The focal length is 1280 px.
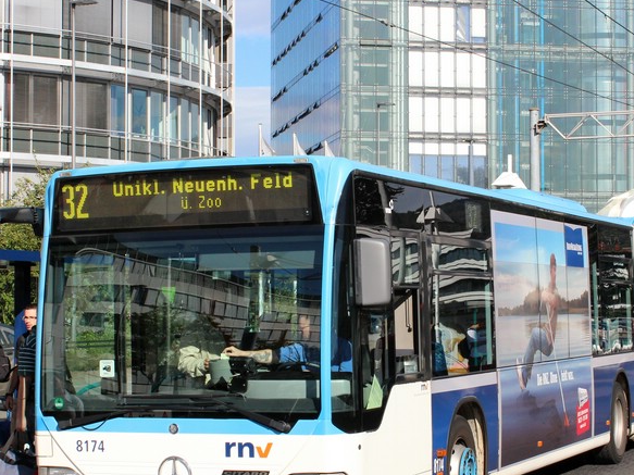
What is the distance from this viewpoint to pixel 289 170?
886cm

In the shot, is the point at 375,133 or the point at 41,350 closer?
the point at 41,350

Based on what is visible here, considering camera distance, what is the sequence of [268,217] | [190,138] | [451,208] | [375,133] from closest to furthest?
[268,217] → [451,208] → [190,138] → [375,133]

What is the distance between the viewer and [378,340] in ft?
29.2

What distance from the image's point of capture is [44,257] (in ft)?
31.1

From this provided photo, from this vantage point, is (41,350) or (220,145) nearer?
(41,350)

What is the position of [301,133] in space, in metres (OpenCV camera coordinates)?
(-0.90, -6.16, 75.84)

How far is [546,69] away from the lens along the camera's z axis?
6726cm

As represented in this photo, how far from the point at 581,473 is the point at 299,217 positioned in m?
7.21

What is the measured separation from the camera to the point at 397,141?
66.2 metres

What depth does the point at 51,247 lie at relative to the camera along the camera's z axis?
31.2ft

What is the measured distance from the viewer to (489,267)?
1141cm

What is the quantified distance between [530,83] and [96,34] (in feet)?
93.9

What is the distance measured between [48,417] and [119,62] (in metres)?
38.5

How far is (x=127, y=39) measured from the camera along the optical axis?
46.9 metres

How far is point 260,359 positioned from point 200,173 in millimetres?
1457

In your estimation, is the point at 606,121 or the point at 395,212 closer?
the point at 395,212

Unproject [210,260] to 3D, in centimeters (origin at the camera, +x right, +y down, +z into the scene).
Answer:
(-74, 16, 890)

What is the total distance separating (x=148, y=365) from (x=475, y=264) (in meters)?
3.39

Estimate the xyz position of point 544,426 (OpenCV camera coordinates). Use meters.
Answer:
(2.23, 1.86, 12.54)

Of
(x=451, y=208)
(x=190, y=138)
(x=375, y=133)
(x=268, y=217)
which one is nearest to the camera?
(x=268, y=217)

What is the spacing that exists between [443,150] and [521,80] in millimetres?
5533

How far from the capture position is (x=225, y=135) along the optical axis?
55974mm
